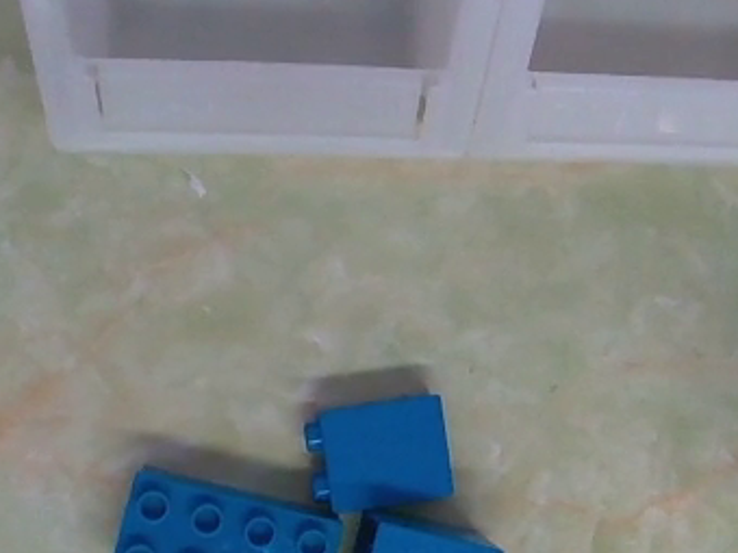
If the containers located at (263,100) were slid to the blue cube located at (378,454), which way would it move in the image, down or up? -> Down
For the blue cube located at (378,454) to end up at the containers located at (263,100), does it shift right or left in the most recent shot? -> Left
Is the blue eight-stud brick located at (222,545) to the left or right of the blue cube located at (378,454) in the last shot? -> Left
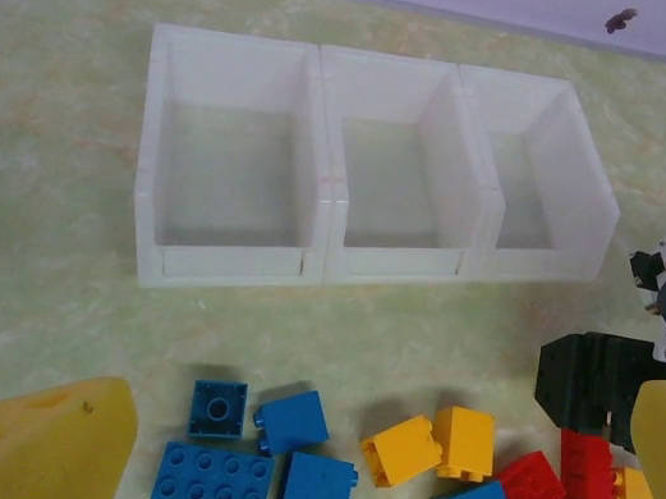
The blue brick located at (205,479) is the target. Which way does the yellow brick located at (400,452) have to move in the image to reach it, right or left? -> Left
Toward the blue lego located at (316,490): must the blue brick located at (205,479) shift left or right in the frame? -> Right
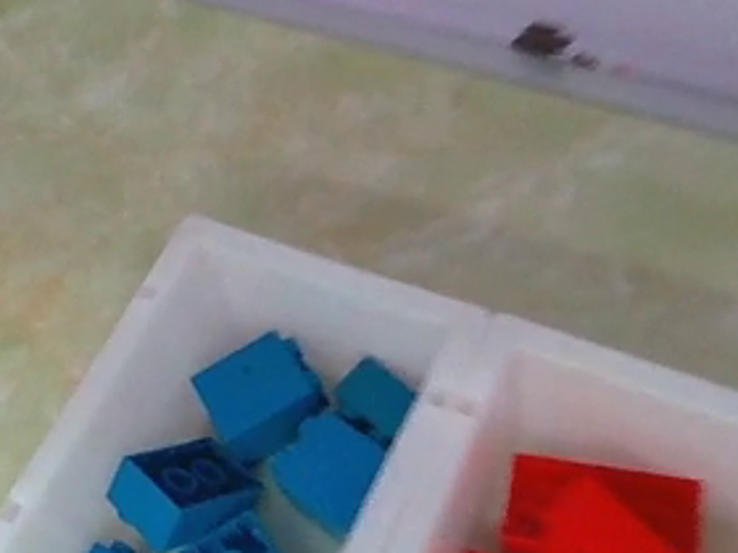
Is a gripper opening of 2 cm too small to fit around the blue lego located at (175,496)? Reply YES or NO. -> YES
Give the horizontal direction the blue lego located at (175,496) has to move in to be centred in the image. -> Right
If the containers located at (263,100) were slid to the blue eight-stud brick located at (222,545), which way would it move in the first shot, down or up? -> Down
